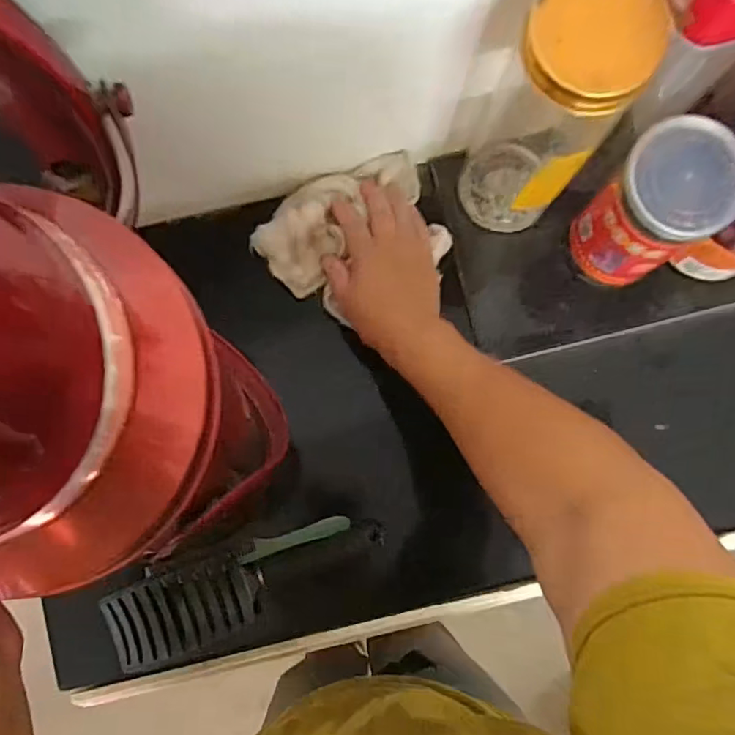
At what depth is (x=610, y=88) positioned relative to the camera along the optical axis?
0.378 meters

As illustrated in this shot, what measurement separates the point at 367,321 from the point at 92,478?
1.102 feet

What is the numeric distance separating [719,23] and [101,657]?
64.2 centimetres

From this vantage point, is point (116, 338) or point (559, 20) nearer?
point (116, 338)

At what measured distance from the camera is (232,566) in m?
0.430

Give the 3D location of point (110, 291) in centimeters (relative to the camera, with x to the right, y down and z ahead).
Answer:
(-8.3, -2.1, 17.3)

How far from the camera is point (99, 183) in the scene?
1.087 ft

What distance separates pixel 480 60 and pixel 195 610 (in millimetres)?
488

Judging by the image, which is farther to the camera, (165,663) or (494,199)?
(494,199)

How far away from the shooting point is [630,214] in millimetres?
457

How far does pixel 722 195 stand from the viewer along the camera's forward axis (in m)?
0.443

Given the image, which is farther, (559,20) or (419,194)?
(419,194)

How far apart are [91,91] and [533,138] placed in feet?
1.340

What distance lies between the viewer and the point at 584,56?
1.246 ft

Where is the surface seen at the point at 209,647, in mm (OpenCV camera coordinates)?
(-134, 236, 403)

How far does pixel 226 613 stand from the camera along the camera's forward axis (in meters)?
0.415

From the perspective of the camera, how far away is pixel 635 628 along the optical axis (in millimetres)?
213

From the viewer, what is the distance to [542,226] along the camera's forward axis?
1.819 feet

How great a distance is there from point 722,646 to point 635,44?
1.106ft

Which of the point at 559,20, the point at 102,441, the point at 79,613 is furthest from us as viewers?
the point at 79,613

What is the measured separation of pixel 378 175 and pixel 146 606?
43.4cm

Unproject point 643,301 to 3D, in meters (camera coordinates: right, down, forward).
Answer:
(0.262, -0.053, 0.561)

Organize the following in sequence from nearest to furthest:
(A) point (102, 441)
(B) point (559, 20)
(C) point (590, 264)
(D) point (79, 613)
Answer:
(A) point (102, 441), (B) point (559, 20), (D) point (79, 613), (C) point (590, 264)
